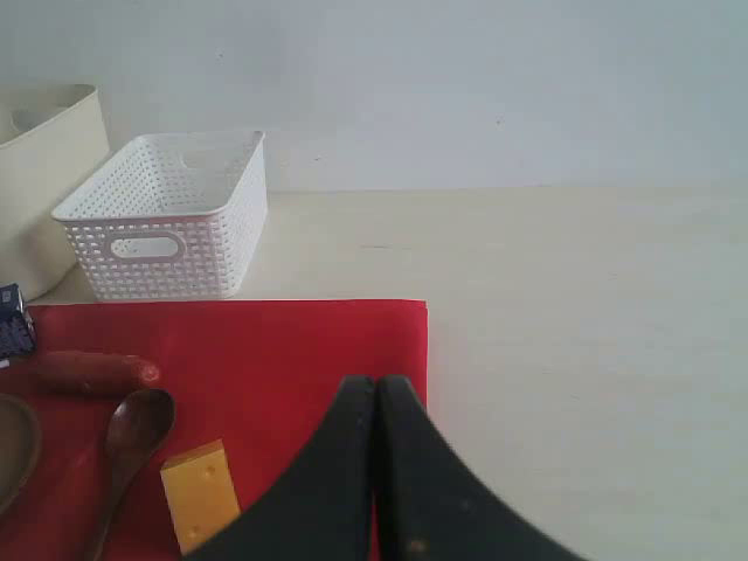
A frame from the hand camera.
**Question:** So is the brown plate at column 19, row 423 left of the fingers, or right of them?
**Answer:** Left.

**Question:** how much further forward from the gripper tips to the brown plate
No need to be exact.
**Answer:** 0.21 m.

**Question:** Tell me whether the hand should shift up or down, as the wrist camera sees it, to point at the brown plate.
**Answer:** Down.

